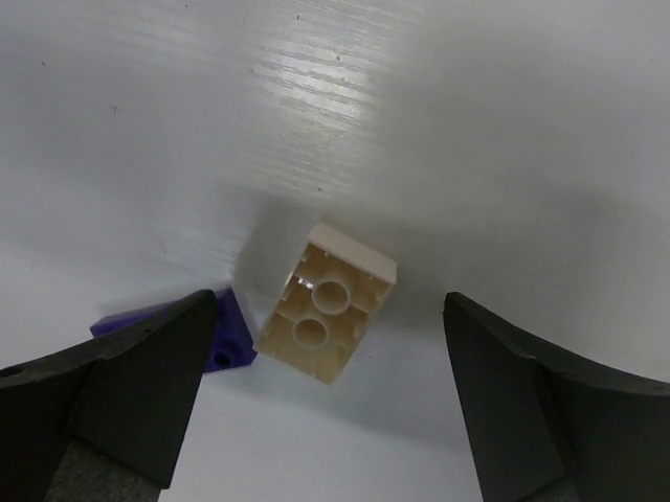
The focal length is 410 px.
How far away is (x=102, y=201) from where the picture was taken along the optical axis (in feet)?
0.516

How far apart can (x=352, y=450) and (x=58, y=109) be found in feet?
0.589

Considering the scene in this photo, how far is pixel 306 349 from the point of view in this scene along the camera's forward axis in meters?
0.144

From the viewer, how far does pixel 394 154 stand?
0.452ft

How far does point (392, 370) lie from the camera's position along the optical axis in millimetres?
165

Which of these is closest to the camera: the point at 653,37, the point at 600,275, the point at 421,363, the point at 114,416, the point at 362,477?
the point at 114,416

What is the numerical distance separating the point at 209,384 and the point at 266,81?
0.127 metres

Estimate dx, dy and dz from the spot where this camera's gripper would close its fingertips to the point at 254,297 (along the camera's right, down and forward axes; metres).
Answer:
(-0.029, 0.000, 0.013)

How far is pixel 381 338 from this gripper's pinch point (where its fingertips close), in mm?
29

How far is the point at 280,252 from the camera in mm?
155

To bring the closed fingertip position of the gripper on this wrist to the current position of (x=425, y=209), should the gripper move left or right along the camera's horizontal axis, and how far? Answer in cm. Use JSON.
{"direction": "right", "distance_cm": 3.4}

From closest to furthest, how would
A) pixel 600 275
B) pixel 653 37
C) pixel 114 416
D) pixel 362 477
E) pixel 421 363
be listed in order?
1. pixel 114 416
2. pixel 653 37
3. pixel 600 275
4. pixel 421 363
5. pixel 362 477

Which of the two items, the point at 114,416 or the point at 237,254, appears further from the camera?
the point at 237,254

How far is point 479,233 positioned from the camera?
0.467 ft

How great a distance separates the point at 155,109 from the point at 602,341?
0.181 meters

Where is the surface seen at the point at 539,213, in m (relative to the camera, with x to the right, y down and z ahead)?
(0.066, -0.012, 0.138)

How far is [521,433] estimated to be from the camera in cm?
8.3

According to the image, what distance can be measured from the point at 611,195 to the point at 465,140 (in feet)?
0.168

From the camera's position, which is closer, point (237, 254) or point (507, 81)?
point (507, 81)

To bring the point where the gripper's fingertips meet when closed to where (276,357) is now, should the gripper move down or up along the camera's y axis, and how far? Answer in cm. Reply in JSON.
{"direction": "down", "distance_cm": 2.0}

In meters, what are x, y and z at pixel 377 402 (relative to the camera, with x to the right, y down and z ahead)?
(0.014, 0.064, 0.171)

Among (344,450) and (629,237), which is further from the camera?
(344,450)

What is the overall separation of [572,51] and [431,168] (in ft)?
0.174

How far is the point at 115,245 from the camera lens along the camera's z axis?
16.3 cm

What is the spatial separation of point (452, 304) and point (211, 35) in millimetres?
119

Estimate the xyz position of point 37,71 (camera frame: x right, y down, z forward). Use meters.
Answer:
(-0.109, -0.063, 0.144)

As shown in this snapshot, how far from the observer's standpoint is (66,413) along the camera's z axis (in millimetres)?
70
